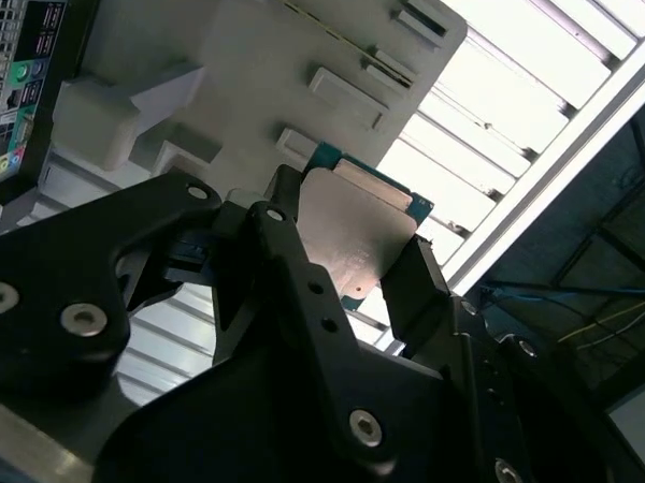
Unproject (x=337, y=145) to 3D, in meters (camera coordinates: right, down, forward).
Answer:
(0.011, -0.071, 0.315)

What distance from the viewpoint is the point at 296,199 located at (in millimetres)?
127

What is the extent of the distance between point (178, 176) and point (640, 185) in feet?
4.67

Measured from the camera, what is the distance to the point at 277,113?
0.31 metres

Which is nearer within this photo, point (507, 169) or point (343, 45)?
point (343, 45)

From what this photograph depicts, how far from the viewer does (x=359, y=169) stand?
0.442ft

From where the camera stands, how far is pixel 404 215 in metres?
0.14

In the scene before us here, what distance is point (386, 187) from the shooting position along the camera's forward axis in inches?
5.39

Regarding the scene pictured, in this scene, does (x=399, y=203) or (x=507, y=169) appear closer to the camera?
(x=399, y=203)

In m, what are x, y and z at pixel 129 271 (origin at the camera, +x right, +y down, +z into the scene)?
(-0.039, 0.006, 0.086)

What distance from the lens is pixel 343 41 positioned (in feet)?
0.92

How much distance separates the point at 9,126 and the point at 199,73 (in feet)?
0.42

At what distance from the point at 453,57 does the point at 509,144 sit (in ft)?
0.27

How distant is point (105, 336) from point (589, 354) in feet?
5.80

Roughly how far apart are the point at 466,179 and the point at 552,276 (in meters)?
1.18

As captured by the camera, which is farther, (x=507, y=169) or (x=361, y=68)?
(x=507, y=169)

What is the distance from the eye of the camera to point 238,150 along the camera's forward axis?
0.32 metres

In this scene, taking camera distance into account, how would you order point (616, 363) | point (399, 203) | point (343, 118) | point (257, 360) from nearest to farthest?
point (257, 360)
point (399, 203)
point (343, 118)
point (616, 363)

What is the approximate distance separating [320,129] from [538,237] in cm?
117.0

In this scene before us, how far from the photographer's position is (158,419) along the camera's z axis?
58 millimetres

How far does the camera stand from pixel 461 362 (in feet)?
0.30

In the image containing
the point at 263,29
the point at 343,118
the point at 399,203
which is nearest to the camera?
the point at 399,203

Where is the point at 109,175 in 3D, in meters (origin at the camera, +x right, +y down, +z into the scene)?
(-0.169, -0.053, 0.335)
